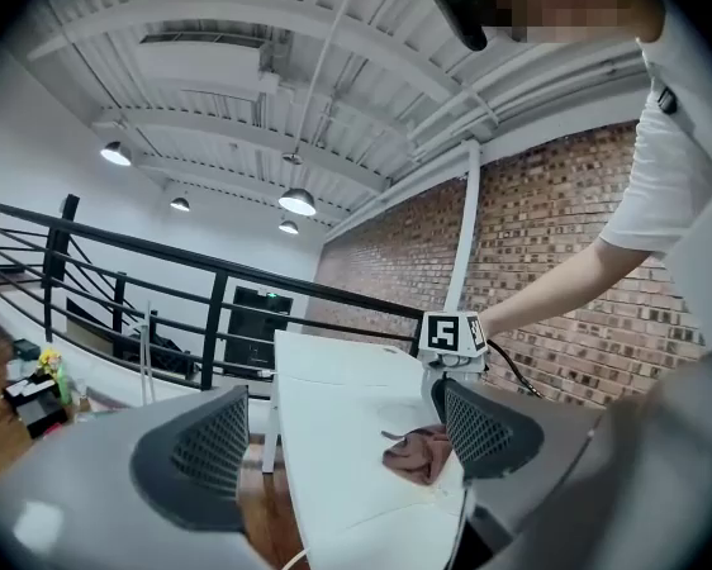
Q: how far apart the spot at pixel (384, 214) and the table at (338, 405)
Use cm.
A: approx. 303.0 centimeters
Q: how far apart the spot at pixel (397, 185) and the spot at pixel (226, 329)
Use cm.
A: approx. 592.2 centimeters
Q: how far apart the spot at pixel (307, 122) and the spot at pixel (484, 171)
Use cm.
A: approx. 225.2 centimeters
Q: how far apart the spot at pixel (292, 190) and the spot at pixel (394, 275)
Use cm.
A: approx. 167.7 centimeters
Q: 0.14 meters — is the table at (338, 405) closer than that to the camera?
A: no
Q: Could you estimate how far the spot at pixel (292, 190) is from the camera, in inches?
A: approx. 87.9 inches
